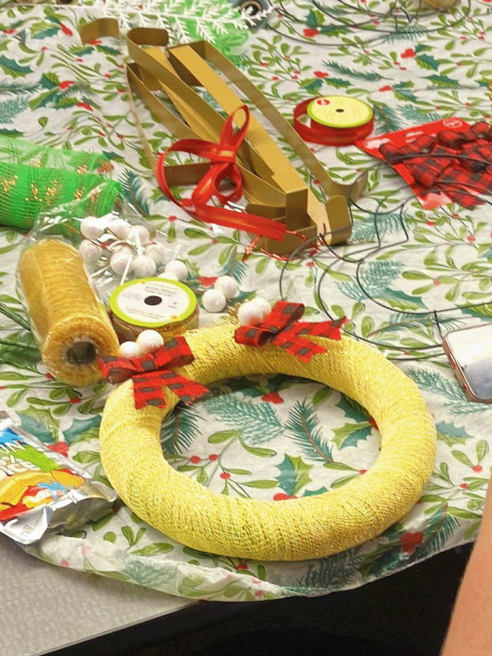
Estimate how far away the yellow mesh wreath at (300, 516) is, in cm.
85.2
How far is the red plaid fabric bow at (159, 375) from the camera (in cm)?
94.2
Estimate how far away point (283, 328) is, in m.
0.997
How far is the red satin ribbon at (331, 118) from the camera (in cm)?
143.8
